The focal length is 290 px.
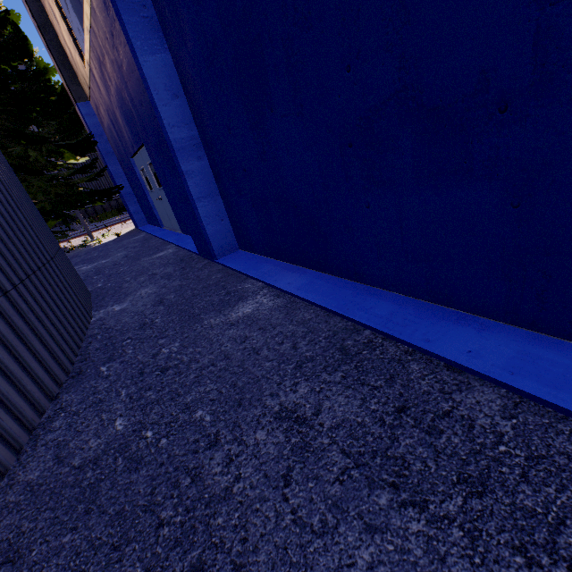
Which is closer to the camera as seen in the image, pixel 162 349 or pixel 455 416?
pixel 455 416

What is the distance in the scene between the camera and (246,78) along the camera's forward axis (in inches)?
115

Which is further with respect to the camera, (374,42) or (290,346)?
(290,346)

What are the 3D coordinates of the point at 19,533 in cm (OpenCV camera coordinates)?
(-145, 135, 156)

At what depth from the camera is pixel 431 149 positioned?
1793 mm

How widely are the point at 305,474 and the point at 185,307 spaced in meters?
2.72

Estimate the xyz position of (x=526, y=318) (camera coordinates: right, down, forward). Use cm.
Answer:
(150, 20, 178)

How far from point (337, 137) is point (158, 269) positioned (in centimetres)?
461

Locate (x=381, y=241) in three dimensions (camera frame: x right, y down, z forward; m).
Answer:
(0.82, -0.38, 2.46)

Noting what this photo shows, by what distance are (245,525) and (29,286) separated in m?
3.14

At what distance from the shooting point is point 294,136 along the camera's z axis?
8.98 ft

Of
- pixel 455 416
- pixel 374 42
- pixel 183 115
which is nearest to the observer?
pixel 455 416

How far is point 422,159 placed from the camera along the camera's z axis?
1.86 meters

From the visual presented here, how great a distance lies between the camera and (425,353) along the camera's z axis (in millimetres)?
1915

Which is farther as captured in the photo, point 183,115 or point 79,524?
point 183,115

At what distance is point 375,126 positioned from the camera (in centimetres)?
202

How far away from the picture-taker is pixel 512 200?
5.15 feet

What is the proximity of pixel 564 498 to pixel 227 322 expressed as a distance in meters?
2.61

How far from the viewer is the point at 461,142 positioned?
164cm

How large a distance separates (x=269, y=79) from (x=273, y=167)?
0.82 m

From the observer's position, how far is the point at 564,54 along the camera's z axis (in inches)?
47.2

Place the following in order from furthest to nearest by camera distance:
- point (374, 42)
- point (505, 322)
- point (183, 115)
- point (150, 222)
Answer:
1. point (150, 222)
2. point (183, 115)
3. point (505, 322)
4. point (374, 42)

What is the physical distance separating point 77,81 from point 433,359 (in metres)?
15.1
